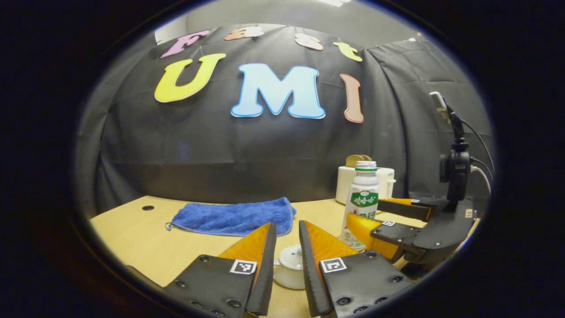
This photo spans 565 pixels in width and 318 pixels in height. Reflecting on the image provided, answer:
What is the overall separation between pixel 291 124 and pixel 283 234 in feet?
1.589

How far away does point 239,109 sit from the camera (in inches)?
21.54

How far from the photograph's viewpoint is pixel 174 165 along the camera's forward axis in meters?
0.492

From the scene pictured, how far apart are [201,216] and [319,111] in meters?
0.660

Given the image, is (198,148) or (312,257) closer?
(312,257)

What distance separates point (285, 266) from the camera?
0.137 m

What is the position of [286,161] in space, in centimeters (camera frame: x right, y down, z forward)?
(0.3, -0.3, 61.3)

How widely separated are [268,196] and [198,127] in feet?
1.526

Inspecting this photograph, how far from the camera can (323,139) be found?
64.6 cm

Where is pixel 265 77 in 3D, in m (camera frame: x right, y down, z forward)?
(-0.095, -0.456, 0.563)

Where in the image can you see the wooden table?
(145, 247)

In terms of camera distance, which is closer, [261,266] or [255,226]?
[261,266]

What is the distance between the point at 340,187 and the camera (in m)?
0.605

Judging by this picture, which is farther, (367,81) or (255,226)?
(367,81)

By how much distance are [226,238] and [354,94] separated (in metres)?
0.940

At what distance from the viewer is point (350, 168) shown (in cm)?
55.2

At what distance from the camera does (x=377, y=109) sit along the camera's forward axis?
67.5cm

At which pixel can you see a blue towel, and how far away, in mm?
[233, 216], 383 mm

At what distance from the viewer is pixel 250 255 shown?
0.077m

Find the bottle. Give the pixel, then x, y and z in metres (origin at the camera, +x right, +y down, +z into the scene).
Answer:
(363, 203), at (0.120, 0.072, 0.188)

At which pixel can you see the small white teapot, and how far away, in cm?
[288,266], 13.5 cm
